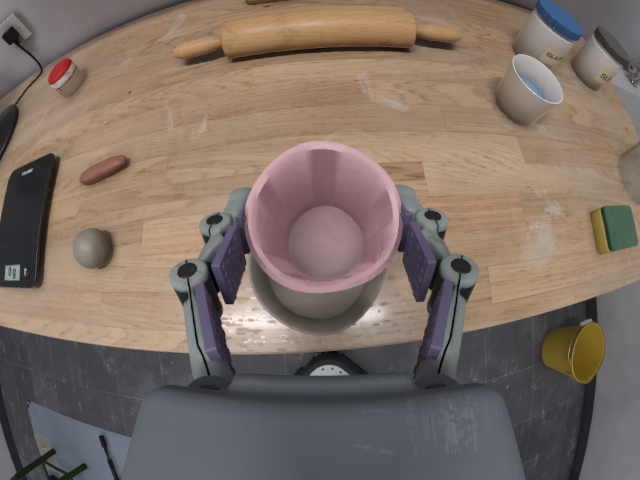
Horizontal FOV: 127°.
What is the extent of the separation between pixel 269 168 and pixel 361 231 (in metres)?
0.087

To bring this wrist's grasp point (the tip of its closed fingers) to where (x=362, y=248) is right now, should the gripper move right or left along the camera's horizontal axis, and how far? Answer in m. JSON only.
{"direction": "right", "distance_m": 0.027}

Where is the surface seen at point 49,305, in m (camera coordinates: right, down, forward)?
(-0.391, 0.095, 0.279)

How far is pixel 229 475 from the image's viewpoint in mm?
34

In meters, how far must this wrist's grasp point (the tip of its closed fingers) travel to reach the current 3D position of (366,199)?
0.033

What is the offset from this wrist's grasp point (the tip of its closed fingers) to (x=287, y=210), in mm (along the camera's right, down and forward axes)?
(-21, -7, 35)

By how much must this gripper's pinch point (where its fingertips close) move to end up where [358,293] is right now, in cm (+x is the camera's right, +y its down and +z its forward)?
(3.0, 5.4, 8.9)

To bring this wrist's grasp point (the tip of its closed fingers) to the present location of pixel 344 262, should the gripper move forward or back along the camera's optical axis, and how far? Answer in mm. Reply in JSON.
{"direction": "forward", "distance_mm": 53}

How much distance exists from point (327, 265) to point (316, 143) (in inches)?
3.44

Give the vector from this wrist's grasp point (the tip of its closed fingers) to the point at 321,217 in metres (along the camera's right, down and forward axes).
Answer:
(-0.001, -0.005, 0.060)

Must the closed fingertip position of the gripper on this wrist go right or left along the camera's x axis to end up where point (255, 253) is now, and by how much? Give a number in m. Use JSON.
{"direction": "left", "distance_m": 0.030}

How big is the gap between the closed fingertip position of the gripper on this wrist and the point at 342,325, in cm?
9.7

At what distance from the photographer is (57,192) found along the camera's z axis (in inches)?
12.39

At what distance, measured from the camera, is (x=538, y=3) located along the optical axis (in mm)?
246

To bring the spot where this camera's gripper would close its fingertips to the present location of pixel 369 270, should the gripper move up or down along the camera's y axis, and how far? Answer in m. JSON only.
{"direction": "down", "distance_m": 0.024}

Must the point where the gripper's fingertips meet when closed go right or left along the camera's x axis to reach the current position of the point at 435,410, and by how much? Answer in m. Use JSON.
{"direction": "right", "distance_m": 0.019}

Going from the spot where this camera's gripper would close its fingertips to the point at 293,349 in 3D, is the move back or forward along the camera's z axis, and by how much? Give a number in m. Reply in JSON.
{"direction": "forward", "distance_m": 0.130}

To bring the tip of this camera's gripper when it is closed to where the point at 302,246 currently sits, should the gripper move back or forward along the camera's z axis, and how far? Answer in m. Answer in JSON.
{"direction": "forward", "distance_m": 0.056}

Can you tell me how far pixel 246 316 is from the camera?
277 millimetres

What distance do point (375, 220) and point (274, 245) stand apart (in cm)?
5.7
